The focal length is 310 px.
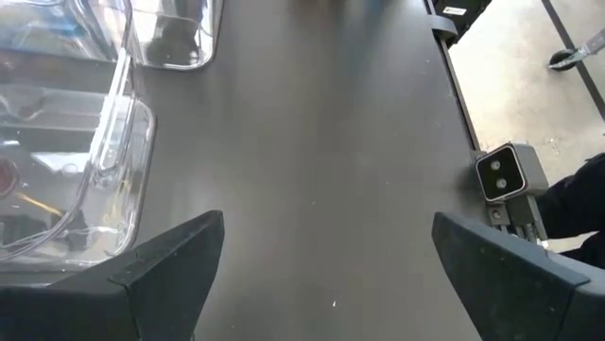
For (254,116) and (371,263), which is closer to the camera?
(371,263)

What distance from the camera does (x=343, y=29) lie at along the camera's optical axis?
35.2 centimetres

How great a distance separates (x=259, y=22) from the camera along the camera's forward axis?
13.13 inches

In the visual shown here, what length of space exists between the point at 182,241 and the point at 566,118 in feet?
6.384

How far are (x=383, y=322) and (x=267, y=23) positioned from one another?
31.3 cm

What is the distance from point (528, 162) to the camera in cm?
25.8

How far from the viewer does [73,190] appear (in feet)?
0.750

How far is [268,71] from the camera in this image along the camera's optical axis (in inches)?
12.14

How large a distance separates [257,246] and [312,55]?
0.209 meters

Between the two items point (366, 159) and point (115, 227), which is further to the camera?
point (366, 159)

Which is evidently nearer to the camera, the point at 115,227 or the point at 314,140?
the point at 115,227

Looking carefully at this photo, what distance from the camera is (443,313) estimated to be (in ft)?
0.791

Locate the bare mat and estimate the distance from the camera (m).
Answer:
(312, 142), 0.283 m

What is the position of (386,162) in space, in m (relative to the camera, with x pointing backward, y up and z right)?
(-0.289, 0.011, 0.077)

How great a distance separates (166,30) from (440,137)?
0.978 feet

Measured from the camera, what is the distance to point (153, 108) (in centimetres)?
26.9

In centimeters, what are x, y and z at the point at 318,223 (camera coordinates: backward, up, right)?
(-25.3, -4.0, 1.1)

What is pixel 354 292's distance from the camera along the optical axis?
23.6 cm
